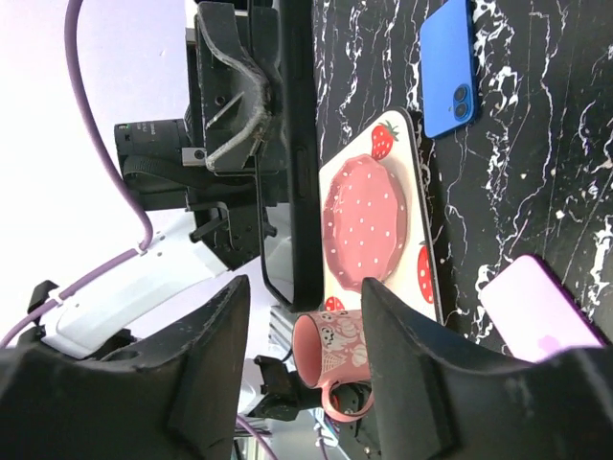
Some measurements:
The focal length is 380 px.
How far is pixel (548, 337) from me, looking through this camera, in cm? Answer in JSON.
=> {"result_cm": 30.2}
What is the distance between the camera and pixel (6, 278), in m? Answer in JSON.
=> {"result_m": 0.678}
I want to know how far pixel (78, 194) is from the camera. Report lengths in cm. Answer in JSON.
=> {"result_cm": 70.5}
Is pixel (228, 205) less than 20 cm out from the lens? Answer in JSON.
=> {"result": false}
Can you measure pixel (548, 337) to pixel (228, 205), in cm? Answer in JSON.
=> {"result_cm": 28.6}
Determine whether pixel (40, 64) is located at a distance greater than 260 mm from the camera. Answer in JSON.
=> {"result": true}
